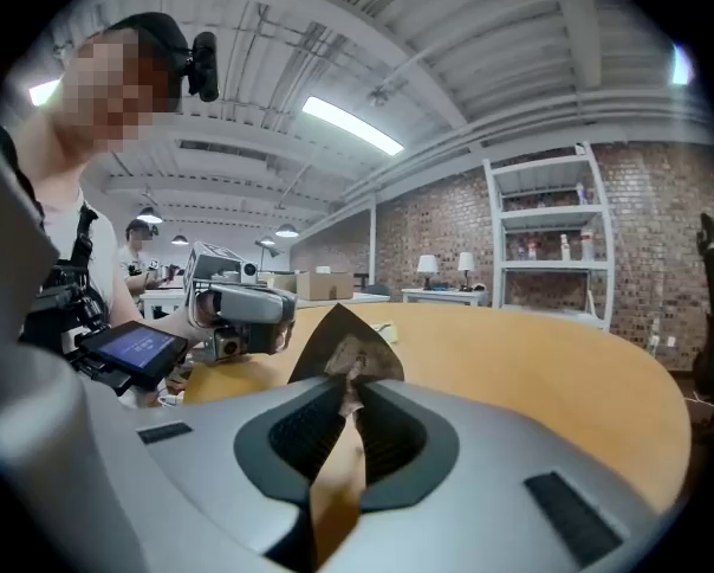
From where this photo was taken, how far away is the spot at pixel column 385, row 271? In centimetres, please. 307 cm.
Compute the depth of the spot at pixel column 306, row 218 in camera coordinates. In centimetres, please. 518 cm.
Out of the spot at pixel column 400, row 193 and the spot at pixel column 476, row 198, which one is the farther away? The spot at pixel column 400, row 193.
Of the spot at pixel column 456, row 232 and the spot at pixel column 198, row 182, which one is farther from the camera? The spot at pixel column 198, row 182.
How far apart are the spot at pixel column 306, row 218 and the spot at pixel column 456, row 232 in real space, point to point? In centimetres, please. 438 cm.
what is distance between the spot at pixel column 198, row 182 and the spot at pixel column 320, row 145
In centimetres, please. 291 cm.
Compute the depth of the spot at pixel column 320, row 145 in camera coordinates. In centimetres, please. 226 cm.
